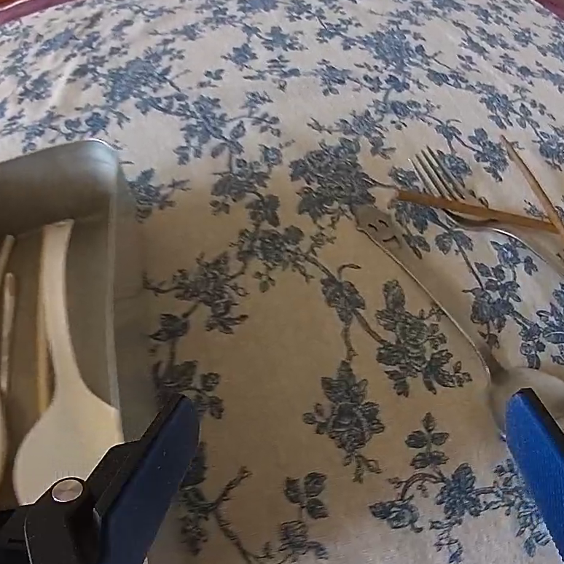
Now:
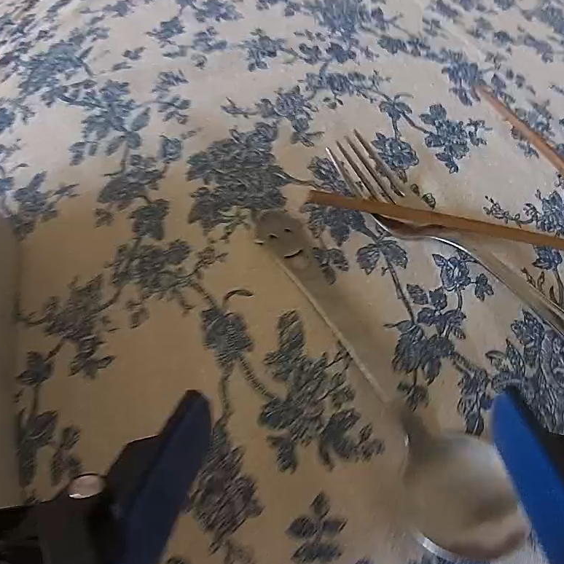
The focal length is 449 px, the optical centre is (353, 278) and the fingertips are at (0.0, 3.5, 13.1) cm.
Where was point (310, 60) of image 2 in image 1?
[374, 88]
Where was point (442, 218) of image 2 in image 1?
[496, 214]
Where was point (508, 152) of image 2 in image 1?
[538, 166]
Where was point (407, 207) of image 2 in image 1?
[470, 205]
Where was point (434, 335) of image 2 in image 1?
[498, 299]
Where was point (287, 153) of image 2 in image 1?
[370, 163]
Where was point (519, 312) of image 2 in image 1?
[558, 284]
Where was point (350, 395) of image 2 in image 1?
[443, 340]
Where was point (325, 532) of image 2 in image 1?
[433, 443]
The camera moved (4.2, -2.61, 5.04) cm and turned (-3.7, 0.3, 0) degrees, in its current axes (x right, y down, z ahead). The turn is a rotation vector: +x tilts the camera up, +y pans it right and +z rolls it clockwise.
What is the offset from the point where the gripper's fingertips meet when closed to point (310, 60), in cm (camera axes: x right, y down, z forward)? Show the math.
Same point in image 1: (374, 88)
Lens distortion: too large to triangulate
Depth ≈ 26.4 cm
Right of the camera ≈ -2.7 cm
Down from the camera ≈ -14.0 cm
Offset = (right, down, depth) - fingertips = (-2.7, -14.0, 26.4) - (0.0, 3.5, 13.1) = (-2.7, -17.5, 13.3) cm
Would closing now pinch that exact spot? no
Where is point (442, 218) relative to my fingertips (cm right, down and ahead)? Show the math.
Same point in image 1: (496, 214)
Lens distortion: too large to triangulate
Depth ≈ 19.3 cm
Right of the camera = (x - centre x) * depth / focal length = (442 - 353) * 19.3 / 449 = 3.8 cm
Down from the camera = (y - centre y) * depth / focal length = (218 - 278) * 19.3 / 449 = -2.6 cm
Offset = (right, down, depth) - fingertips = (3.8, -2.6, 19.3) - (0.0, 3.5, 13.1) = (3.8, -6.1, 6.2) cm
Would closing now pinch that exact spot? no
